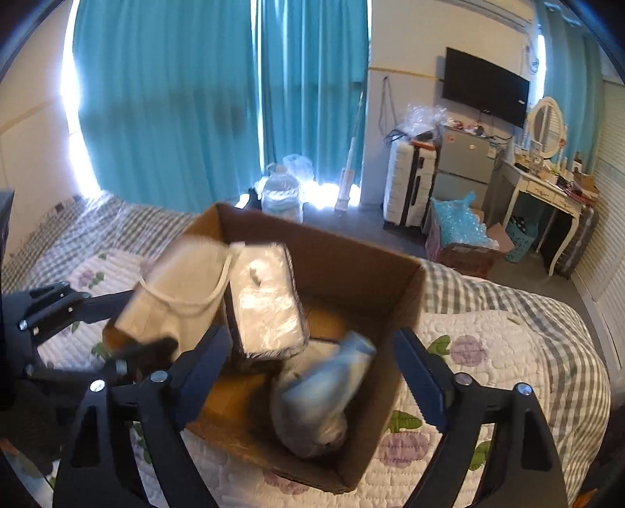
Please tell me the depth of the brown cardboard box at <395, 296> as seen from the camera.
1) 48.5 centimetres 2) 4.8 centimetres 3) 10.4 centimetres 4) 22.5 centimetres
4)
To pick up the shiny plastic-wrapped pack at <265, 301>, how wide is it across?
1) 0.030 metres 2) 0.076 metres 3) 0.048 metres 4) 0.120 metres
3)
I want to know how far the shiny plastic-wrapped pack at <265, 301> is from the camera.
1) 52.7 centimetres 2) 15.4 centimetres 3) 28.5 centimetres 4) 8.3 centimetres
2)
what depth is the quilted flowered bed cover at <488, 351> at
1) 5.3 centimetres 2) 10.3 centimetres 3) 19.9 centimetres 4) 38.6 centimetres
3)
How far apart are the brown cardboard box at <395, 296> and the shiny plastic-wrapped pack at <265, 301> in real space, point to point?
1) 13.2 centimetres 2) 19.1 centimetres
1)
